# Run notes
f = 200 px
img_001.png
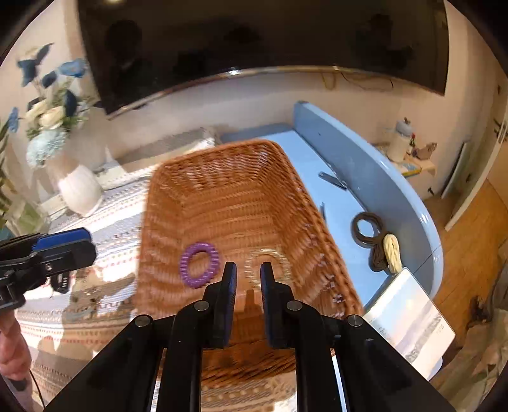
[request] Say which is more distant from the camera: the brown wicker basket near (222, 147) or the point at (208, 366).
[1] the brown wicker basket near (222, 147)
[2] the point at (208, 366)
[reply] 1
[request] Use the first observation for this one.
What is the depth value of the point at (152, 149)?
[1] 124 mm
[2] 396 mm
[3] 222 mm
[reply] 2
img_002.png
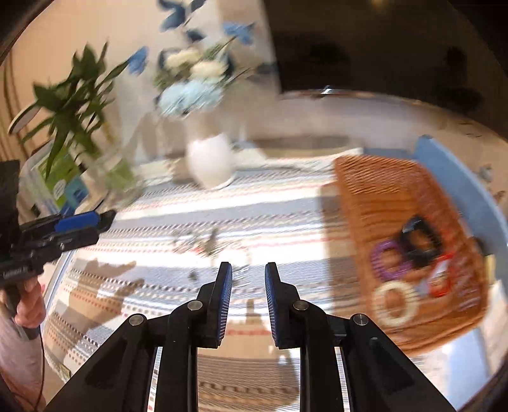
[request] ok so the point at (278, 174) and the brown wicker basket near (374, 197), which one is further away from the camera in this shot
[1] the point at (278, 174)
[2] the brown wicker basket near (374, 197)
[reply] 1
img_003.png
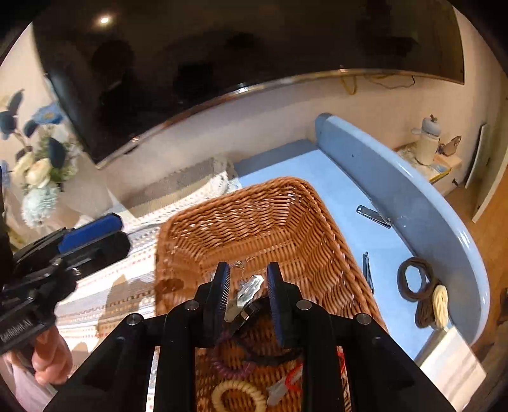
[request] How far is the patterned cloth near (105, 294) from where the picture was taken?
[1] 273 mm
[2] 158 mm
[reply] 1
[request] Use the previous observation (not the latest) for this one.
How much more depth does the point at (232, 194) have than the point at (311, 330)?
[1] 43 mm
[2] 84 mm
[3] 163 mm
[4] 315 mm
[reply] 4
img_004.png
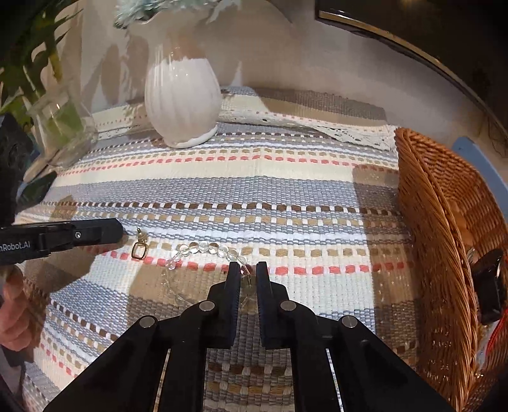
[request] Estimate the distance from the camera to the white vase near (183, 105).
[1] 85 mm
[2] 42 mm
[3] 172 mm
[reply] 3
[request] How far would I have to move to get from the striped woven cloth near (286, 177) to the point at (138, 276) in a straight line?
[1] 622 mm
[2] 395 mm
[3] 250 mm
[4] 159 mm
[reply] 4
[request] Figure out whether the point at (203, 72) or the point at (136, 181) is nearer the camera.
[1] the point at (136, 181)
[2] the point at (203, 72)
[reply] 2
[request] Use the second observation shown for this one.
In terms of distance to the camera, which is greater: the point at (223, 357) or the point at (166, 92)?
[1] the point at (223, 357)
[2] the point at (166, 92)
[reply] 2
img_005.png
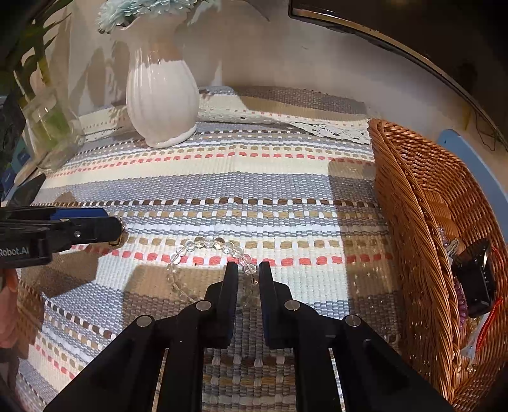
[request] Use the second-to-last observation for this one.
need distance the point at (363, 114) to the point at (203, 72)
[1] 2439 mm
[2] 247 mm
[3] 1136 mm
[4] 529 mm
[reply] 2
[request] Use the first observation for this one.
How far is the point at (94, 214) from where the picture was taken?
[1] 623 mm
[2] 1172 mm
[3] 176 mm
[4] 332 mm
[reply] 4
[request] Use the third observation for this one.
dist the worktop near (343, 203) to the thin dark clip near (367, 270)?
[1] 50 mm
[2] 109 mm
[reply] 2
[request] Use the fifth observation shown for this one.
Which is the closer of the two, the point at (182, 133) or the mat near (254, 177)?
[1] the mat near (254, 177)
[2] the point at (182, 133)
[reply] 1
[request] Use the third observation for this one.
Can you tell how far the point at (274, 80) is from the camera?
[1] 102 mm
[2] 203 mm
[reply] 2
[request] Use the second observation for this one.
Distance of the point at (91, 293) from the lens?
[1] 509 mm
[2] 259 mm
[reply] 2
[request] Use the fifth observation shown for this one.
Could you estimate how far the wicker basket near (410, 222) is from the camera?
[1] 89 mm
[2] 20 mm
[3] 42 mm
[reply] 1
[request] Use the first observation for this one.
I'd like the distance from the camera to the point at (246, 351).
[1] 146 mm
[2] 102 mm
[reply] 1
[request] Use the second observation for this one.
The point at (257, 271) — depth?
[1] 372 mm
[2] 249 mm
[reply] 2
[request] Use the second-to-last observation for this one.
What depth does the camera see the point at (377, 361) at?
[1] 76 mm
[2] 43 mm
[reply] 2
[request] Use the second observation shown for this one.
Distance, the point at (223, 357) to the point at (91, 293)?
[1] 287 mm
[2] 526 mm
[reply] 1
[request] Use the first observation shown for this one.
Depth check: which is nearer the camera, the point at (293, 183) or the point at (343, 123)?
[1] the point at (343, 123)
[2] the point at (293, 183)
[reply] 2
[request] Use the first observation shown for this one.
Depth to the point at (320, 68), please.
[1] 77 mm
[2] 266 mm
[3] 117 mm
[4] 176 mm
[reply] 2
